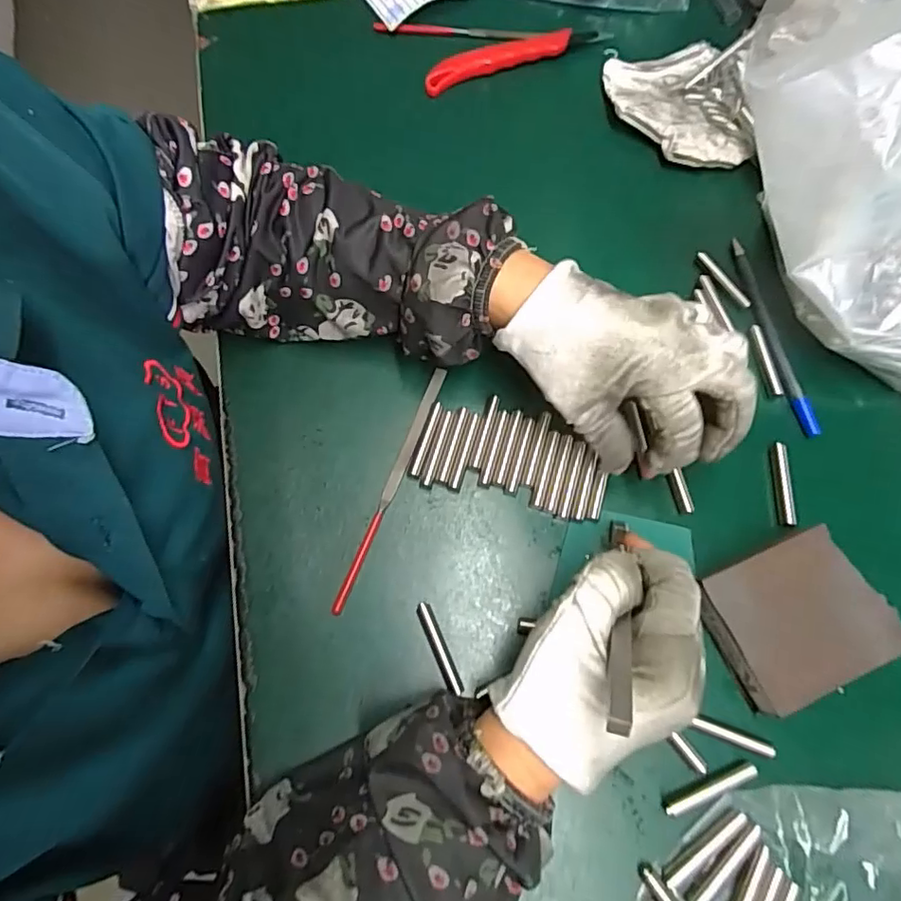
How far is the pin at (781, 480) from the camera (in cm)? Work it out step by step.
Edges: (776, 442), (788, 528)
Actual size ~ 5.0 cm
Apparent size = sqrt((788 - 776)**2 + (528 - 442)**2) = 87 px
Focal length ~ 560 px
Distance = focal length * actual size / apparent size = 560 * 5.0 / 87 = 32.2 cm
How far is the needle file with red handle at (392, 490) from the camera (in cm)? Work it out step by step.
Edges: (442, 369), (335, 616)
Actual size ~ 15.5 cm
Apparent size = sqrt((442 - 335)**2 + (616 - 369)**2) = 269 px
Distance = focal length * actual size / apparent size = 560 * 15.5 / 269 = 32.3 cm
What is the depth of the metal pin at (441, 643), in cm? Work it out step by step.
Edges: (420, 602), (458, 695)
Actual size ~ 5.3 cm
Apparent size = sqrt((458 - 420)**2 + (695 - 602)**2) = 100 px
Distance = focal length * actual size / apparent size = 560 * 5.3 / 100 = 29.7 cm
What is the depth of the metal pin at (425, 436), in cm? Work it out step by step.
Edges: (440, 403), (412, 476)
Actual size ~ 4.7 cm
Apparent size = sqrt((440 - 412)**2 + (476 - 403)**2) = 78 px
Distance = focal length * actual size / apparent size = 560 * 4.7 / 78 = 33.7 cm
